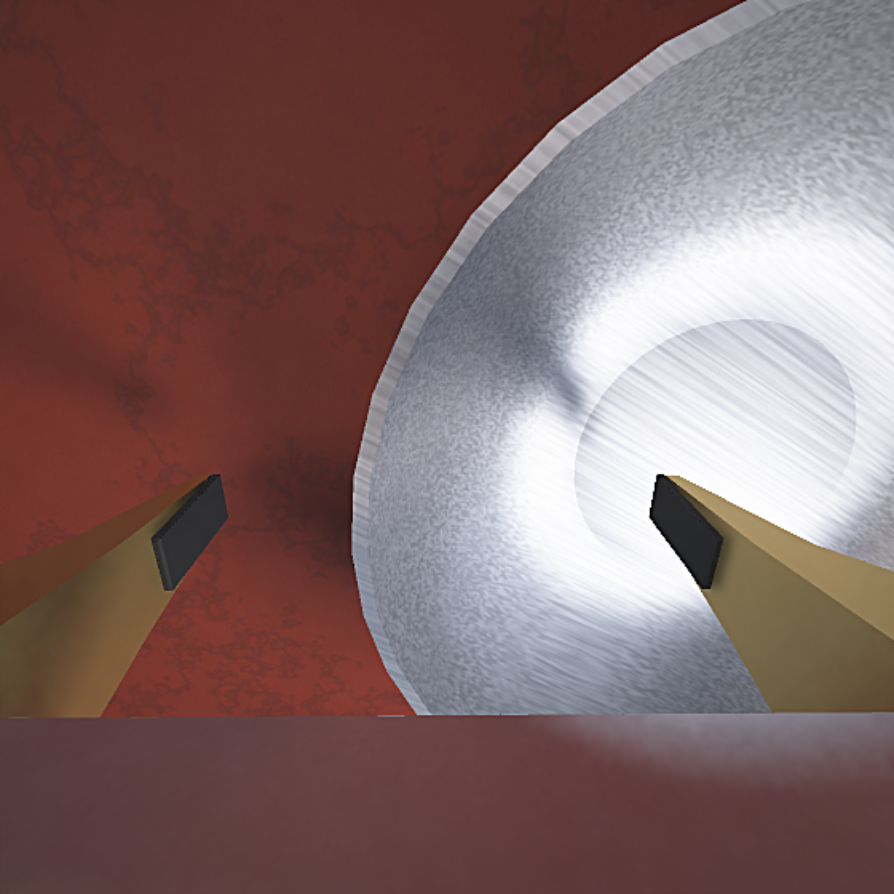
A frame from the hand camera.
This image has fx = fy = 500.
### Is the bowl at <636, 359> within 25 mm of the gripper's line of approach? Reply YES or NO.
NO

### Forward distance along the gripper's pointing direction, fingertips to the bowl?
About 19 mm.

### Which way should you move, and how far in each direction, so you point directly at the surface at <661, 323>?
Move 56 mm right and 38 mm up.

